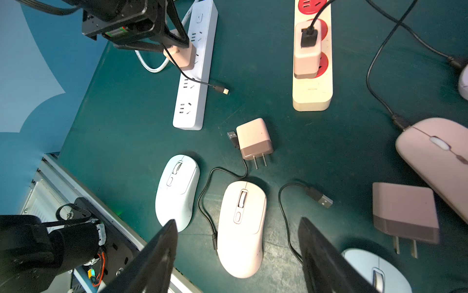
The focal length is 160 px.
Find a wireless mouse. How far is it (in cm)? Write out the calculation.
Position in the image: (244, 199)
Endpoints: (218, 227), (262, 231)
Apparent size = √((262 − 218)² + (231 − 227)²) = 44 px
Actual size ≈ 5.5 cm
Depth = focal length × actual size ÷ apparent size = 160 × 5.5 ÷ 44 = 20.0 cm
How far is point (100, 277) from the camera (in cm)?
28.1
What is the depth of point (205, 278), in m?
0.233
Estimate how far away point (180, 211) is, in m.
0.239
